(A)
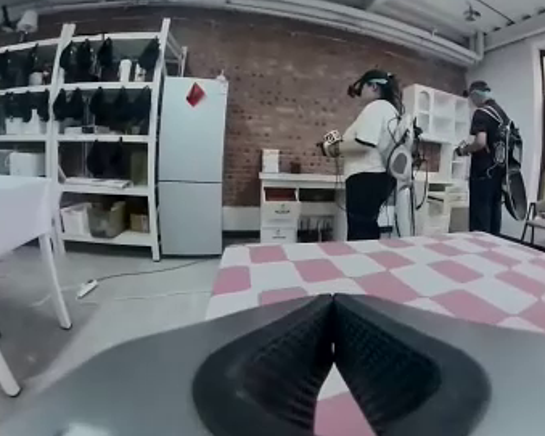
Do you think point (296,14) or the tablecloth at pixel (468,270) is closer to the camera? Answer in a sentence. In the depth comparison of point (296,14) and the tablecloth at pixel (468,270), the closer one is the tablecloth at pixel (468,270).
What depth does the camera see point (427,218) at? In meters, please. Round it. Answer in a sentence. The depth at point (427,218) is 2.2 m.
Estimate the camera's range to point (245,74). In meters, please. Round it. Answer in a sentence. Point (245,74) appears at a camera distance of 2.3 m.
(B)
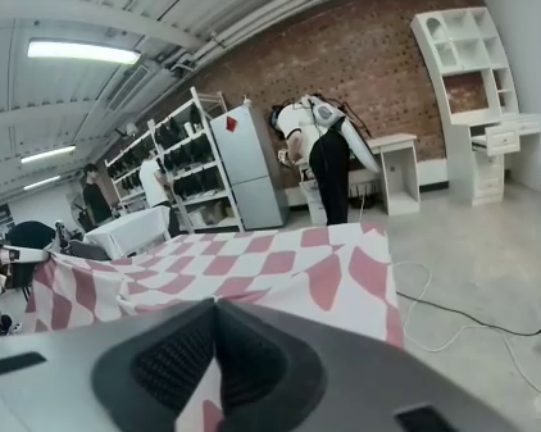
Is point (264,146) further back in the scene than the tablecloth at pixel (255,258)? yes
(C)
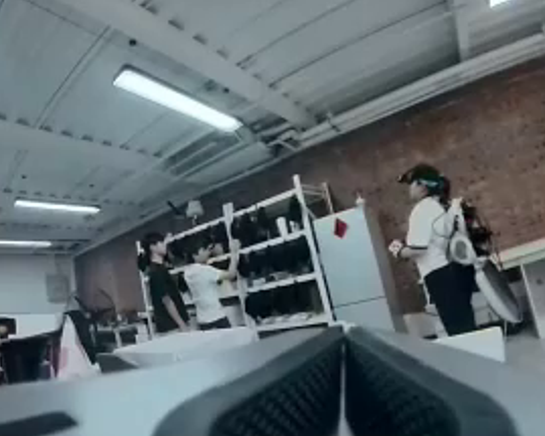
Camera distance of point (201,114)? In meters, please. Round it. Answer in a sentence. The distance between the camera and point (201,114) comes out to 2.6 m.
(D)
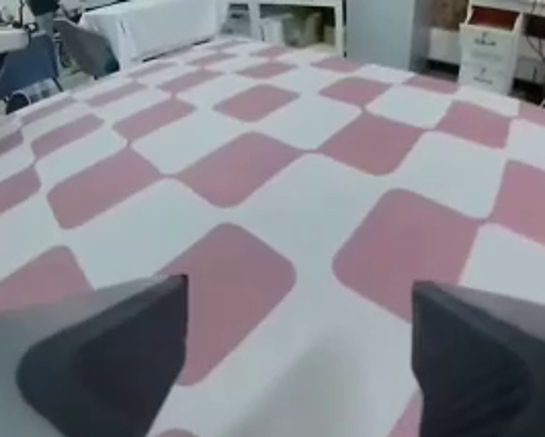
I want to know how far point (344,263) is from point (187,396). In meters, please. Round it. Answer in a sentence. The distance from point (344,263) to point (187,396) is 0.1 m.
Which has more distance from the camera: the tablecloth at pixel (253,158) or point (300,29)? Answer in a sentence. Given point (300,29) and the tablecloth at pixel (253,158), the farther one from the lens is point (300,29).
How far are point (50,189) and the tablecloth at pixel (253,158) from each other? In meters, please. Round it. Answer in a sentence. The segment joining point (50,189) and the tablecloth at pixel (253,158) has a length of 0.2 m.
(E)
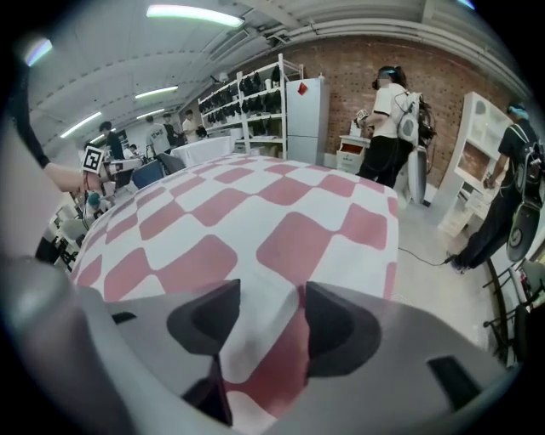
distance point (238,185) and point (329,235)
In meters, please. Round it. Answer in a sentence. Point (238,185) and point (329,235) are 0.2 m apart.
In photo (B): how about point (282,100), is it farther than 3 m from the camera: no
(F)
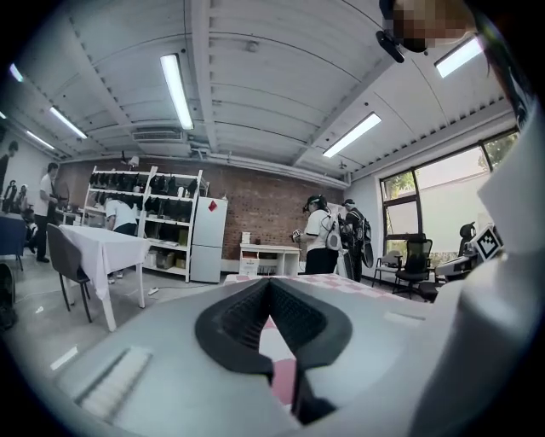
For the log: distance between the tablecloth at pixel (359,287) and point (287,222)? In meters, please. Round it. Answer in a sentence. The tablecloth at pixel (359,287) and point (287,222) are 2.6 m apart.
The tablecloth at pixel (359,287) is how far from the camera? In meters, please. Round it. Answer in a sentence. The z-distance from the camera to the tablecloth at pixel (359,287) is 0.5 m.
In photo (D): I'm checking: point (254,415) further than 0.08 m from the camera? yes
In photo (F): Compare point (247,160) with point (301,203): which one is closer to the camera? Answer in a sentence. Looking at point (247,160) and point (301,203), the camera sits closer to point (247,160).
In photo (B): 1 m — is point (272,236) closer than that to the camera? yes
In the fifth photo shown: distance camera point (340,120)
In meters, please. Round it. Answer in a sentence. The range from the camera to point (340,120) is 1.7 m.
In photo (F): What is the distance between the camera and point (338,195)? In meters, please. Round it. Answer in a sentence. From where the picture was taken, point (338,195) is about 3.7 m away.
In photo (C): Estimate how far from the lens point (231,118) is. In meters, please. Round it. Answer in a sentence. Measured from the camera, point (231,118) is 2.7 m away.
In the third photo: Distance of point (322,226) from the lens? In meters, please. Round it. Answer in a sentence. Point (322,226) lies at roughly 2.9 m from the camera.
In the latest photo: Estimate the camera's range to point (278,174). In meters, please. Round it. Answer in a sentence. The image puts point (278,174) at a depth of 3.2 m.
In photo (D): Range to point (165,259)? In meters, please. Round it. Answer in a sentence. Looking through the camera, point (165,259) is about 0.2 m away.
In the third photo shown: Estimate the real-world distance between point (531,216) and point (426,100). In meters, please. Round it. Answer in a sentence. The distance separating point (531,216) and point (426,100) is roughly 1.7 m.
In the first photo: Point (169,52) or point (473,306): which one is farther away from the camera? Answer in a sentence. Depth comparison of point (169,52) and point (473,306): the farther is point (169,52).
